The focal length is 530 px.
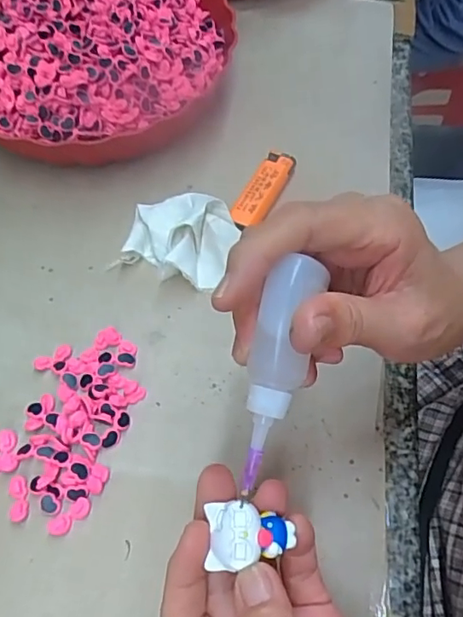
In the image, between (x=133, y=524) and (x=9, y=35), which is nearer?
(x=133, y=524)

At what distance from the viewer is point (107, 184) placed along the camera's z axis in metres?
0.42

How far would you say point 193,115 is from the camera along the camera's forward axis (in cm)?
42.1

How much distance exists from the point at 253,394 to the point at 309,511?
113mm

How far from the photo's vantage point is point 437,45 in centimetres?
87.9

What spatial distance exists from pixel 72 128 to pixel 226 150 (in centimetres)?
13.0

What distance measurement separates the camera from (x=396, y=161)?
430 mm

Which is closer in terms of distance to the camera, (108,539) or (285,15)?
(108,539)

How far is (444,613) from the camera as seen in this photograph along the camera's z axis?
28.4 cm

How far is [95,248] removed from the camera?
0.39m

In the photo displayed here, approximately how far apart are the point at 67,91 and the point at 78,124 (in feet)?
0.08

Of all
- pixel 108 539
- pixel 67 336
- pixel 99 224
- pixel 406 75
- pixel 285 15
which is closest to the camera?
pixel 108 539

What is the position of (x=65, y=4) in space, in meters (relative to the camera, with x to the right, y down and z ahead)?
(-0.134, -0.245, 0.443)

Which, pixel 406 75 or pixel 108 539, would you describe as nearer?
pixel 108 539

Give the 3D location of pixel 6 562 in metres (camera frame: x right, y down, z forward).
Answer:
(-0.118, 0.134, 0.278)

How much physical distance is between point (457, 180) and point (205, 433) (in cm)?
57.9

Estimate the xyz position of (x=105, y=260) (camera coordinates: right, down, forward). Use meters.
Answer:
(-0.089, -0.034, 0.382)

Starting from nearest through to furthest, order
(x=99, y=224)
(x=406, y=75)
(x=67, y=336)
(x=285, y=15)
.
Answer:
(x=67, y=336)
(x=99, y=224)
(x=406, y=75)
(x=285, y=15)

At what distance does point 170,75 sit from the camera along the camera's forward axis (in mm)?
422

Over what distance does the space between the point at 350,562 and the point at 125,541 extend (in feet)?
0.39

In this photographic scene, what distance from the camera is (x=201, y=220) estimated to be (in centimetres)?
36.0

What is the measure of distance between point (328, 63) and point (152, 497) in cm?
41.1

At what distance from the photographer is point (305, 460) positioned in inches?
11.72
